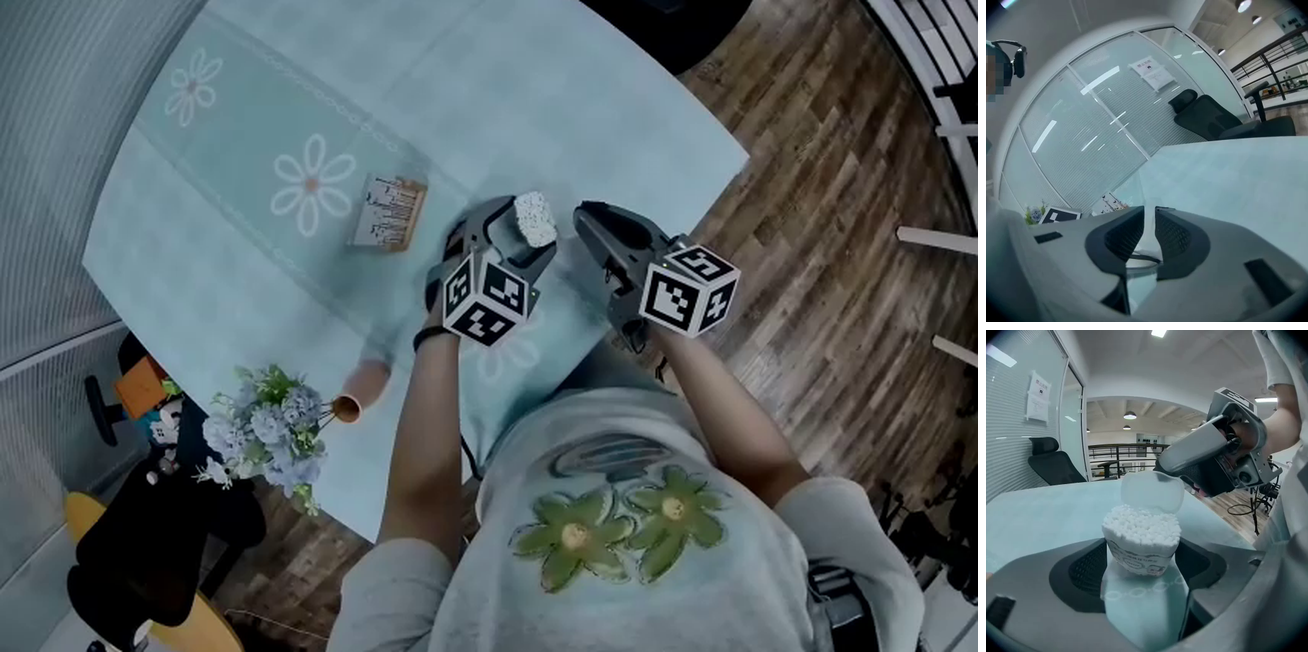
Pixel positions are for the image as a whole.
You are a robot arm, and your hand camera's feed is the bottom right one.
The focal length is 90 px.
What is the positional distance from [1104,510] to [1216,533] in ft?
0.792

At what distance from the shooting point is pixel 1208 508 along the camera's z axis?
22.5 centimetres

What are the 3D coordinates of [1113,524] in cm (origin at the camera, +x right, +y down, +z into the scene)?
(-2.9, 2.9, 7.6)

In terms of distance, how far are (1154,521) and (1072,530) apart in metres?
0.165

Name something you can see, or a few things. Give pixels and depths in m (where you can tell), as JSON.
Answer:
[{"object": "cotton swab container", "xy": [1140, 540], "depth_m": 0.070}, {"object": "clear lid", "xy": [1153, 492]}]

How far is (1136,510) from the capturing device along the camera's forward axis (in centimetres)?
10.3

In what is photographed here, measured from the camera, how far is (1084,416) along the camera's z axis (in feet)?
4.987

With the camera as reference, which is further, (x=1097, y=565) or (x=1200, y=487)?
(x=1200, y=487)

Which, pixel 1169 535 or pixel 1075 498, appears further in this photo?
pixel 1075 498

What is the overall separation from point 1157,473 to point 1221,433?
0.256 ft

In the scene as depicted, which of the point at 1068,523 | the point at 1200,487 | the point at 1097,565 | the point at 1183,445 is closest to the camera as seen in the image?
the point at 1097,565

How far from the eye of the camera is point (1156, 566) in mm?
77

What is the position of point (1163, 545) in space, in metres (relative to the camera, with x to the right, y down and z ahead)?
(0.014, 0.045, 0.072)

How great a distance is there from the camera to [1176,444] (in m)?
0.087

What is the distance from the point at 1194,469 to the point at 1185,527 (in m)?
0.112

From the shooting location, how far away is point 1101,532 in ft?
0.488

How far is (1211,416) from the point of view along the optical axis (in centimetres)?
11.4

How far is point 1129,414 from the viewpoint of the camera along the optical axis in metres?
3.154
